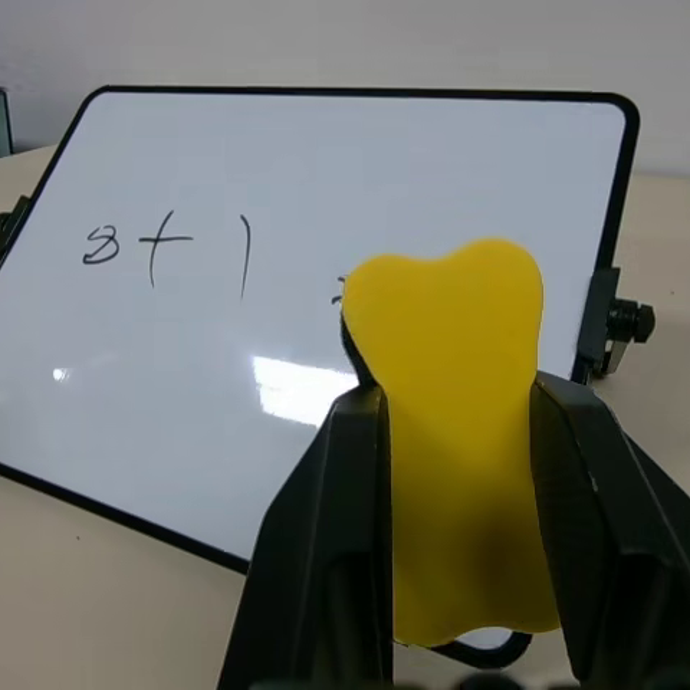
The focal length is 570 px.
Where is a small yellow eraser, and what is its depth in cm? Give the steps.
Pixel: (444, 329)
Edge pixels: (437, 259), (486, 625)
Apparent span = sqrt((486 - 437)^2 + (625 - 259)^2) = 369 px
Real span ≈ 6.2 cm
Depth = focal length * real span / apparent span = 570 * 6.2 / 369 = 9.6 cm
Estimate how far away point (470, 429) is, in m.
0.096
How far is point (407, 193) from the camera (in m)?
0.226
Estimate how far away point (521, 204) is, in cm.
21.2
